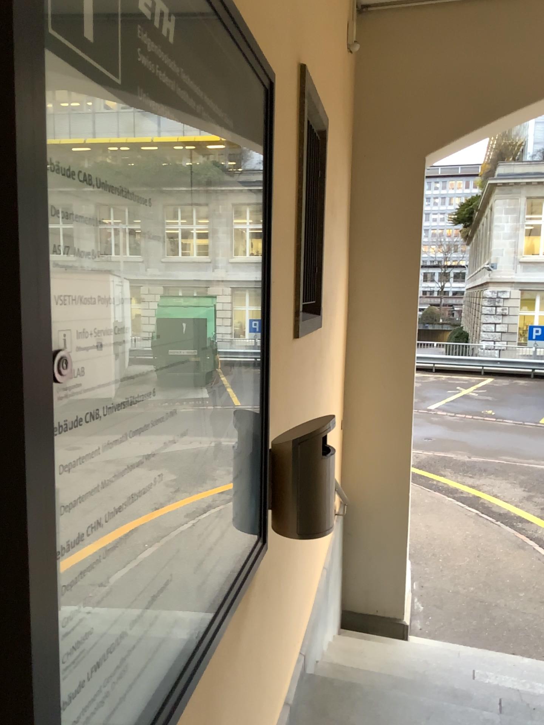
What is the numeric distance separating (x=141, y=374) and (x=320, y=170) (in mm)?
1991

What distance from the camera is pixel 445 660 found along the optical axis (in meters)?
3.21

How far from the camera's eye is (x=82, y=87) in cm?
65

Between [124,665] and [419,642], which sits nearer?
[124,665]

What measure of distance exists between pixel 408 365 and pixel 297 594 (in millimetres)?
2138

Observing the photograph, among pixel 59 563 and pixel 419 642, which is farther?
pixel 419 642

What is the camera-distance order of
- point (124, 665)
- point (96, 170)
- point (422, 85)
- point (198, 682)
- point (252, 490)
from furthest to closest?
point (422, 85)
point (252, 490)
point (198, 682)
point (124, 665)
point (96, 170)

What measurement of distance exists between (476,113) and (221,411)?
10.8 feet

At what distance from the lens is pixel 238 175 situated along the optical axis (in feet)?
4.00

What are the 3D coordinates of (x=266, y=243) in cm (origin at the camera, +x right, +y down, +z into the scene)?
(-1, -31, 167)

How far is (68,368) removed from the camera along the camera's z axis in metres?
0.61

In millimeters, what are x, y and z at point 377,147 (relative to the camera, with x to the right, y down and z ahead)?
(690, -1351, 3902)

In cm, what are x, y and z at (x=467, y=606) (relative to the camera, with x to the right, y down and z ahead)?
(155, 199, 473)

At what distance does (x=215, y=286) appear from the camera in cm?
109

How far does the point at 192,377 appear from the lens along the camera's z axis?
3.26 ft

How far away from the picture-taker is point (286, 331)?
76.9 inches

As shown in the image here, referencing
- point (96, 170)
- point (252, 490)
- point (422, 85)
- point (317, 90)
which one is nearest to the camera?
point (96, 170)

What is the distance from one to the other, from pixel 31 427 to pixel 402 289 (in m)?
3.65

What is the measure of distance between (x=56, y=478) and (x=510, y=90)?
3.85 m

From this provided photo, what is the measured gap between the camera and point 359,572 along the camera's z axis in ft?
13.8

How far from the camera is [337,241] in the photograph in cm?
281

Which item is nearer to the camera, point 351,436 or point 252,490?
point 252,490

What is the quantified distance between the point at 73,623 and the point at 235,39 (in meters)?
1.00
